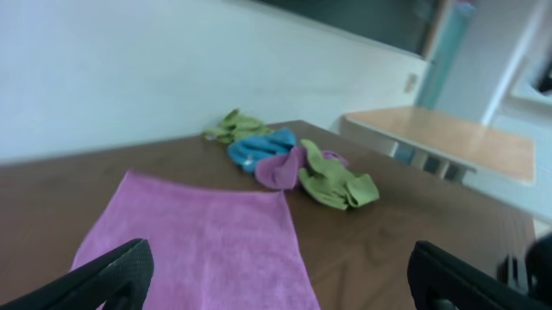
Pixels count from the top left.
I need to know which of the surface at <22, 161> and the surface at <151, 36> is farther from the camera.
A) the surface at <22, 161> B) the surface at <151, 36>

B

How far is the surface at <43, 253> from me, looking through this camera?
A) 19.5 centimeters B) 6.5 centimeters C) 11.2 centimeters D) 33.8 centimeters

D

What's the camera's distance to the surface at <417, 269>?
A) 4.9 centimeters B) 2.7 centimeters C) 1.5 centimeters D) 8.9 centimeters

D

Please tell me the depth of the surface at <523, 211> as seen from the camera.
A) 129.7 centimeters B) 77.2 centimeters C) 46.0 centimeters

B

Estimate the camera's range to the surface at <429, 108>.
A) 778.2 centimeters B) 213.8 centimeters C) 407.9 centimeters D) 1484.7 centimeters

B

